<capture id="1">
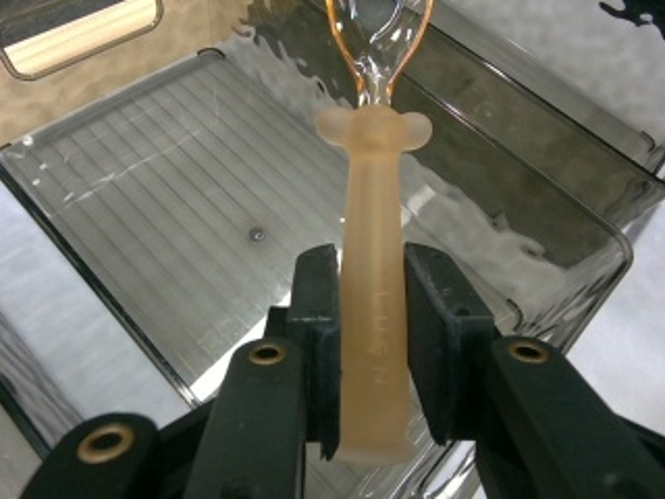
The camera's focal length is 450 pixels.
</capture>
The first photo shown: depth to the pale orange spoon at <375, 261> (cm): 8.3
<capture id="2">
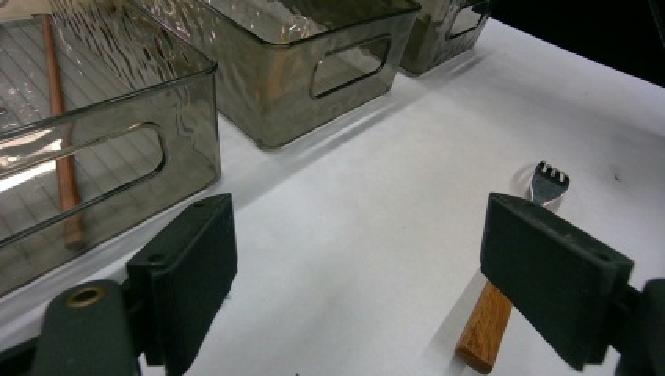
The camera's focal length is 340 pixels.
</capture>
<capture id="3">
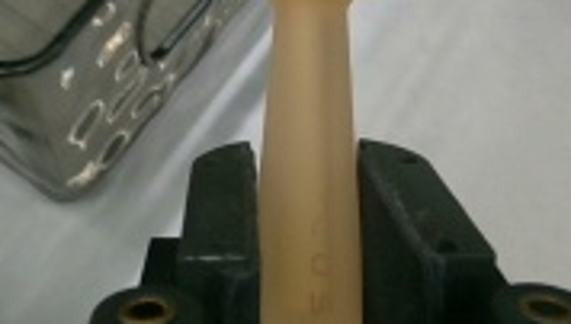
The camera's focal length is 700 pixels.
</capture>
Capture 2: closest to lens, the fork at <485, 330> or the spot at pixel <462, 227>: fork at <485, 330>
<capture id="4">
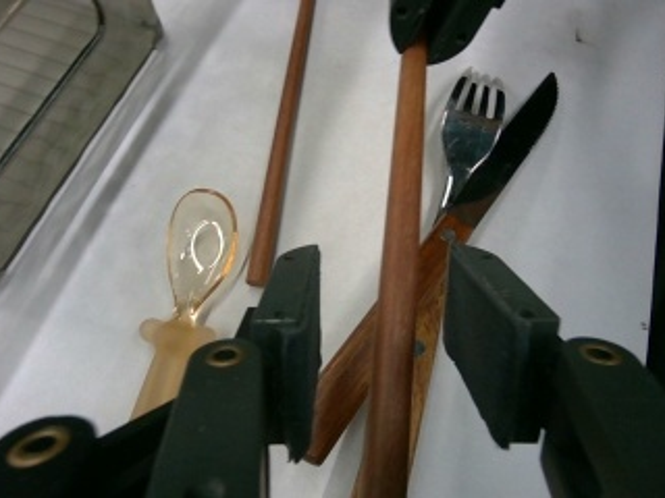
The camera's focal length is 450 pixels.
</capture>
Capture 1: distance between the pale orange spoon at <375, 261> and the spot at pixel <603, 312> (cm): 21.7
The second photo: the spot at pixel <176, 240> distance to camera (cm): 7.1
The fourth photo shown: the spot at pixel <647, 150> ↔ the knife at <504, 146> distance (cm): 7.3
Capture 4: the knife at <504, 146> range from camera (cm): 18.8
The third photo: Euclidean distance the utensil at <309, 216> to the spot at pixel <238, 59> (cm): 13.9
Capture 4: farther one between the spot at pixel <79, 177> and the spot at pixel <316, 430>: spot at pixel <79, 177>
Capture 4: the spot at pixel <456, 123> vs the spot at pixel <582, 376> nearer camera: spot at pixel <582, 376>
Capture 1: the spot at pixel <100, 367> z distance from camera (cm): 19.3
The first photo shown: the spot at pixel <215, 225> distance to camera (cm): 23.3
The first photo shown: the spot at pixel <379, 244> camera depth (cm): 8.3
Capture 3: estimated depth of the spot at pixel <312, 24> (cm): 8.5
